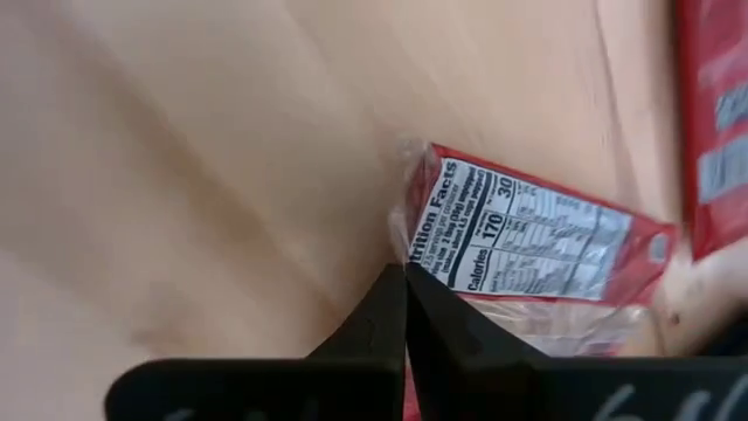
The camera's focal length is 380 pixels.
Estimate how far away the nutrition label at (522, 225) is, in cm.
14.0
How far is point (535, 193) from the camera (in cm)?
13.2
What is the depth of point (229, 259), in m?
0.109
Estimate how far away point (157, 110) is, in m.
0.090
